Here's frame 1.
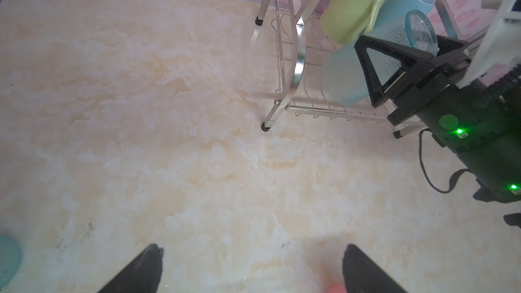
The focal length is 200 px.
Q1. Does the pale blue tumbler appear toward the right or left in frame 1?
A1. Right.

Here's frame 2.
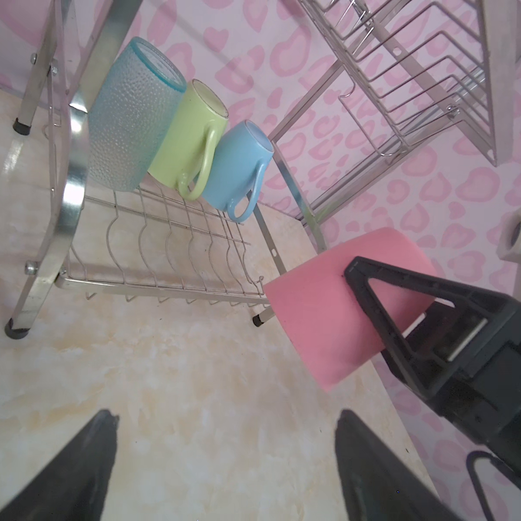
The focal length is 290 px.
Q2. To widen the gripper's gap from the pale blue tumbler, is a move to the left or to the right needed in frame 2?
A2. Right.

